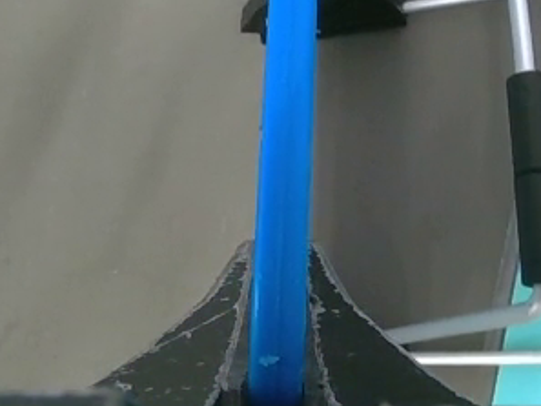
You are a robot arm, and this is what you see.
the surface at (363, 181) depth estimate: 30 centimetres
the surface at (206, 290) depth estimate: 32 centimetres
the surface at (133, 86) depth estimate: 36 centimetres
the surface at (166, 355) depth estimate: 9 centimetres
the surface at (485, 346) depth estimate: 26 centimetres
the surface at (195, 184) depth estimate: 33 centimetres
